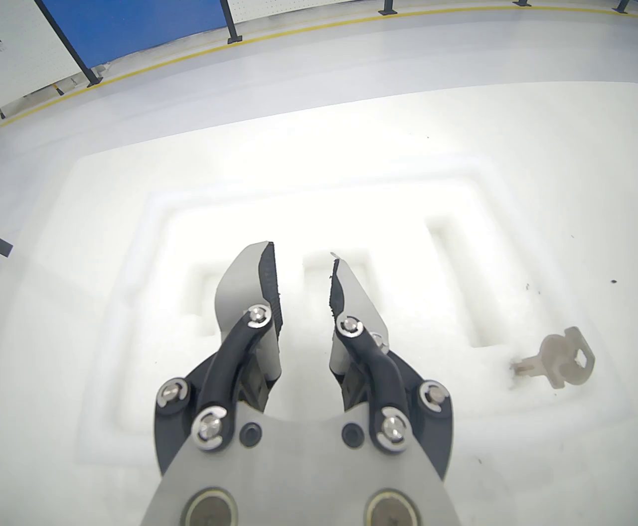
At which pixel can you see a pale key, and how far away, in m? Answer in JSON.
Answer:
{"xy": [558, 359], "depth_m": 0.114}

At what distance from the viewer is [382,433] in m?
0.06

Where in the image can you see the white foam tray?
(162,279)

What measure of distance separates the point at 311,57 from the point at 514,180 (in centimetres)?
46.3

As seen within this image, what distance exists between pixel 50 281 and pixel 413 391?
34.0 cm

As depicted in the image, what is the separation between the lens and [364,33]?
51.1 centimetres

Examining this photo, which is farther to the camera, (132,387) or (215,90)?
(215,90)

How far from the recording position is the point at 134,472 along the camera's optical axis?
5.68 inches

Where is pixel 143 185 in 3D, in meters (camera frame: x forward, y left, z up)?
(0.280, 0.194, 0.099)

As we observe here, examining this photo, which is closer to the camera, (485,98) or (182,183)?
(182,183)

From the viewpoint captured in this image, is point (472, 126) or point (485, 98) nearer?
point (472, 126)

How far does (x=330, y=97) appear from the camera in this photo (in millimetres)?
376

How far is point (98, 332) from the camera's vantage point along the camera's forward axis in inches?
7.76

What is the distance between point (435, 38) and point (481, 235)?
53.2 cm

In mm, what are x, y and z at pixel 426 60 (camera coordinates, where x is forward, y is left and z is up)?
(412, -224, 379)

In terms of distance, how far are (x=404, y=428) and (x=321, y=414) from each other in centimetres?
11.1

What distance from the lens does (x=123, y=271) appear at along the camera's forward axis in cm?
21.9

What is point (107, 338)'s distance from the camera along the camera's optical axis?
19.0 cm

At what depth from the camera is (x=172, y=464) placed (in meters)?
0.05
